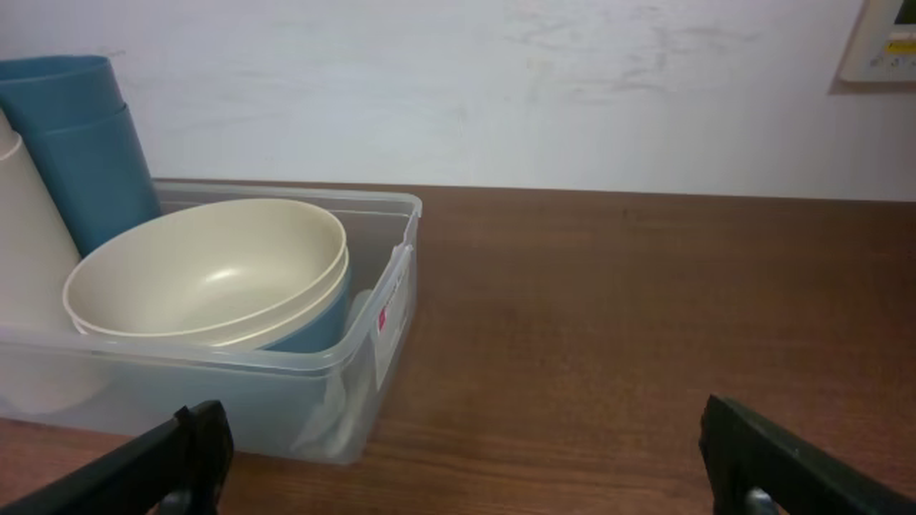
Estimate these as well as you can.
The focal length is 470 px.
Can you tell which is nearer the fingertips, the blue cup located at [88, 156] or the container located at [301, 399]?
container
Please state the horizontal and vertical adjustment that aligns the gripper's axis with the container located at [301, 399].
left: 7.8 cm and down: 9.3 cm
